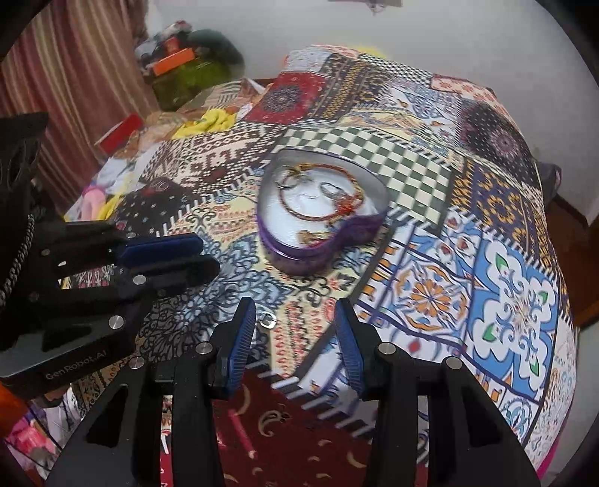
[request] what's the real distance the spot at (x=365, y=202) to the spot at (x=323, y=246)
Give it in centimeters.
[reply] I'd say 5.0 cm.
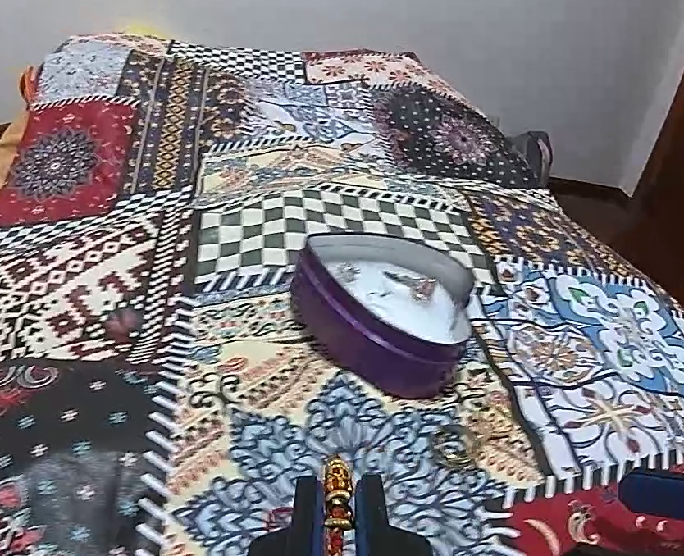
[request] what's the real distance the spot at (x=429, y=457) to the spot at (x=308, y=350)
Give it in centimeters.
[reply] I'd say 8.9 cm.
